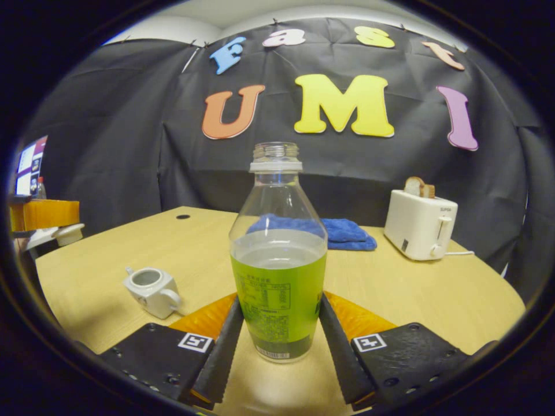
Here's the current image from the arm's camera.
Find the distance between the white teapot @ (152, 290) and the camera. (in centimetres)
16.1 centimetres
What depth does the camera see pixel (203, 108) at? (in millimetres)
795 millimetres
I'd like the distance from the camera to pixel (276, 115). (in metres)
0.663 metres
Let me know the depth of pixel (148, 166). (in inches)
33.7 inches
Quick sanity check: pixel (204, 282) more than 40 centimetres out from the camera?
no
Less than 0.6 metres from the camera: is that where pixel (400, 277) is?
yes
